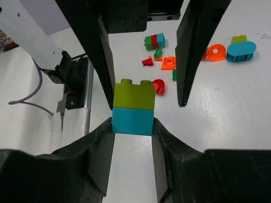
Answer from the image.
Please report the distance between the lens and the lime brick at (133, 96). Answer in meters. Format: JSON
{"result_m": 0.125}
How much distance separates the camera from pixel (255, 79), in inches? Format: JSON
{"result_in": 15.6}
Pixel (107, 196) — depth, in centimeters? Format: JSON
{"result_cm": 41.9}
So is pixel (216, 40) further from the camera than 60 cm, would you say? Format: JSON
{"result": false}
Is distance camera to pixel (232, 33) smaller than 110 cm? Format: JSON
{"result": true}
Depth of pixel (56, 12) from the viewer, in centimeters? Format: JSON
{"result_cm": 66.1}
